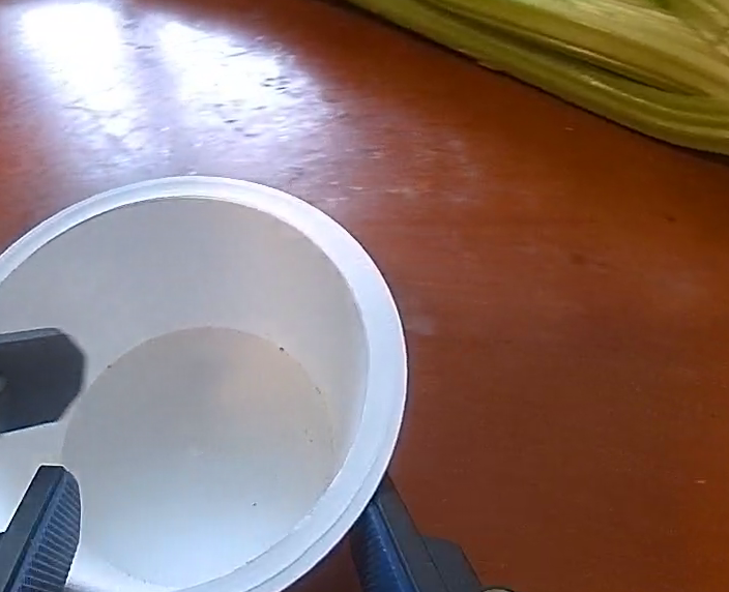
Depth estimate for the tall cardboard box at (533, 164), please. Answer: Not in this picture.
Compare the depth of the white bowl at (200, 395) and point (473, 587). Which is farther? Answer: The white bowl at (200, 395).
